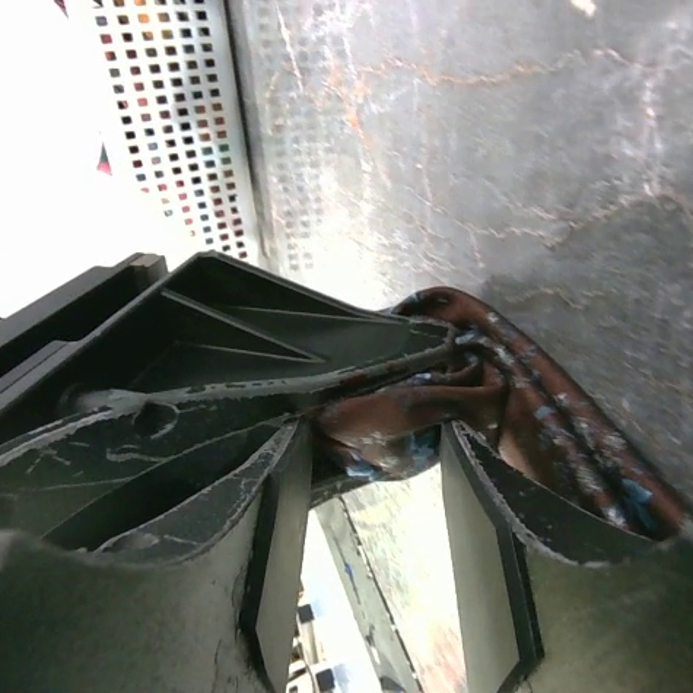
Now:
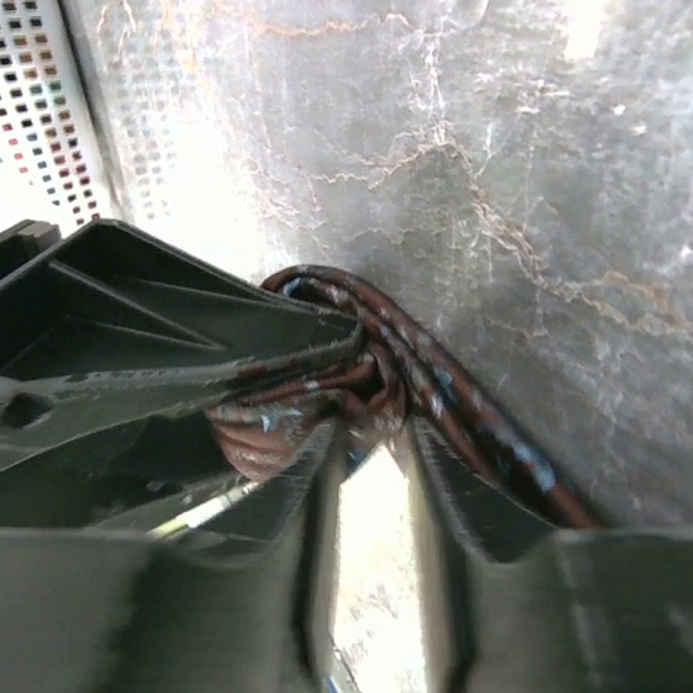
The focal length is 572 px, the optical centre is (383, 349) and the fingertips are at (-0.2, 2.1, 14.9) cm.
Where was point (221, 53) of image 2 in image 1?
[386, 108]
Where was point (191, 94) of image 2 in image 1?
[350, 149]
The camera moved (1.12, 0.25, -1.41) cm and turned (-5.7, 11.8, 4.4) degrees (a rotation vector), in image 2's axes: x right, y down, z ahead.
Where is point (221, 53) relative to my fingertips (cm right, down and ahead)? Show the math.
Match in image 1: (386, 108)
Lens distortion: small, but there's too little parallax to triangulate reliably
Depth ≈ 19.0 cm
Right of the camera ≈ -5.5 cm
Down from the camera ≈ -10.0 cm
From the fingertips = (right, down, depth) − fingertips = (-5.5, -10.0, 19.0) − (-0.2, 2.1, 14.9) = (-5.3, -12.1, 4.1) cm
Would closing now pinch that exact spot? no
